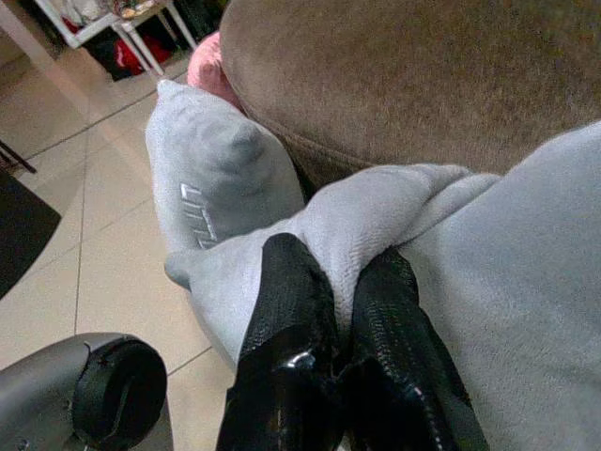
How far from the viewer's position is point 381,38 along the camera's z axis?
0.215 metres

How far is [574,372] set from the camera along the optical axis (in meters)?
0.078

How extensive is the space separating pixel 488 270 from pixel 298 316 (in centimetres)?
5.1

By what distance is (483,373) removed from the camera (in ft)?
0.271

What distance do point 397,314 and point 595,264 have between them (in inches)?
1.83

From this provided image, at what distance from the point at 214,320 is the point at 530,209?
9.8cm

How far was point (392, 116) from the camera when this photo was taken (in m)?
0.194

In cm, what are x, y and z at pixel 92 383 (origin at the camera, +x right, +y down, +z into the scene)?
(-14.2, 11.0, 25.9)

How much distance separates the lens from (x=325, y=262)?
0.078 m

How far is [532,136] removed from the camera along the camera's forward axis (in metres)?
0.151

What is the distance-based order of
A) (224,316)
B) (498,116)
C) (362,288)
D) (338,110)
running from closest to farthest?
(362,288) < (224,316) < (498,116) < (338,110)

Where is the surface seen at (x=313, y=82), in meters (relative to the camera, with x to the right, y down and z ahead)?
(0.009, -0.090, 0.244)

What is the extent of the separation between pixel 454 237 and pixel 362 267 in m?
0.032

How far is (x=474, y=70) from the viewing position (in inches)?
6.79

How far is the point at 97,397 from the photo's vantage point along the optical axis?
0.842ft

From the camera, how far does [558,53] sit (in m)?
0.157

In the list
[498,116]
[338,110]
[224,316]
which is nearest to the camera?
[224,316]

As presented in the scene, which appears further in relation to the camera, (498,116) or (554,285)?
(498,116)

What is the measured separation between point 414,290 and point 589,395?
0.043m

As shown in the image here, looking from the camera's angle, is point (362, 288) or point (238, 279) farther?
point (238, 279)

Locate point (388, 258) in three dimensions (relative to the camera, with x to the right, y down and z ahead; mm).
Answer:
(20, 8, 84)

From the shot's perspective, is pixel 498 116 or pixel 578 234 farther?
pixel 498 116

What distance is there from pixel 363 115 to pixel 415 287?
15.0 centimetres
